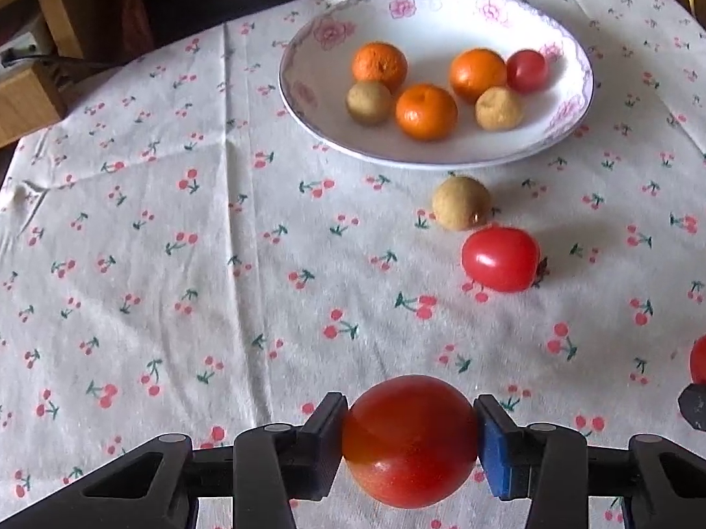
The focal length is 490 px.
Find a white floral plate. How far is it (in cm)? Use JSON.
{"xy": [310, 43], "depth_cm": 27.6}
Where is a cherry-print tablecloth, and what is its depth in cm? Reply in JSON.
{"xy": [155, 244], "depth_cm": 23.8}
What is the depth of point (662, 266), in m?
0.231
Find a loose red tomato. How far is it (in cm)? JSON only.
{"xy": [500, 257], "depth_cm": 20.7}
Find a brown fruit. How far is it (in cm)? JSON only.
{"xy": [459, 203], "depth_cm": 22.2}
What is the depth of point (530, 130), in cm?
25.6
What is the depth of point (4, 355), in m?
0.201
